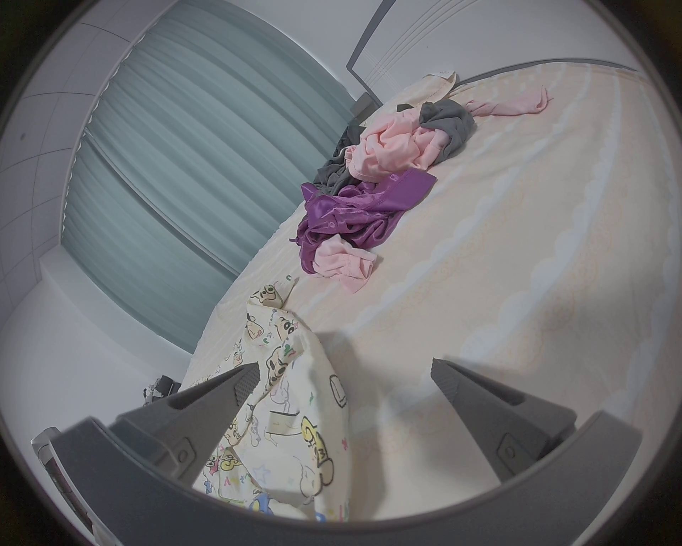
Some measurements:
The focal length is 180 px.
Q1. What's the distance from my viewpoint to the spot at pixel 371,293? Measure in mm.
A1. It's about 178 millimetres away.

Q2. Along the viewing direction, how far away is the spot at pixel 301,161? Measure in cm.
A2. Depth: 123.8 centimetres.

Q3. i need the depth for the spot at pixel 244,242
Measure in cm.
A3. I'd say 144.2 centimetres.

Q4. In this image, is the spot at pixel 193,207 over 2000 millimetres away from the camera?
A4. Nope.

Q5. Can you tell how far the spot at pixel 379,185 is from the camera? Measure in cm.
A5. Roughly 24.8 centimetres.

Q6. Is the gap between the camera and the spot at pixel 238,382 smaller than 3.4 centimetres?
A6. Nope.

